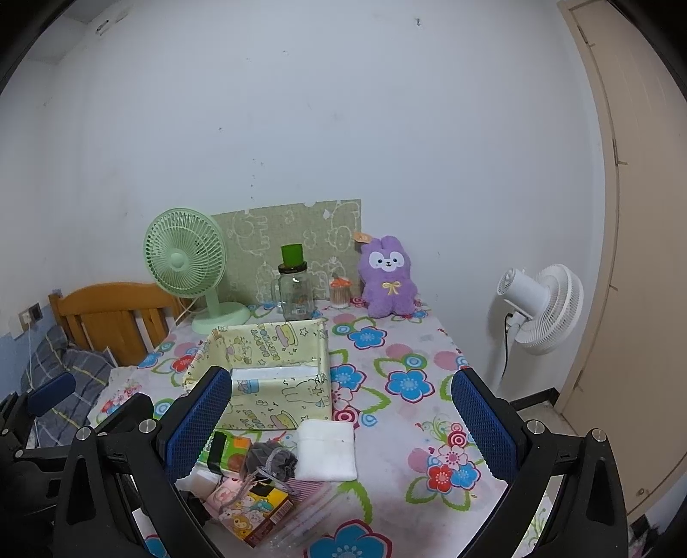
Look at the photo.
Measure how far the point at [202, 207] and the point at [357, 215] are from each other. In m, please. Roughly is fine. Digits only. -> 0.45
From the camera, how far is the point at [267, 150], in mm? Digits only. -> 628
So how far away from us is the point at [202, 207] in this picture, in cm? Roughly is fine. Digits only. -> 67
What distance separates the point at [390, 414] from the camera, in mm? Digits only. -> 351
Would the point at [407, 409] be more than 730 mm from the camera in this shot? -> Nope
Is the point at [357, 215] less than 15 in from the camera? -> Nope
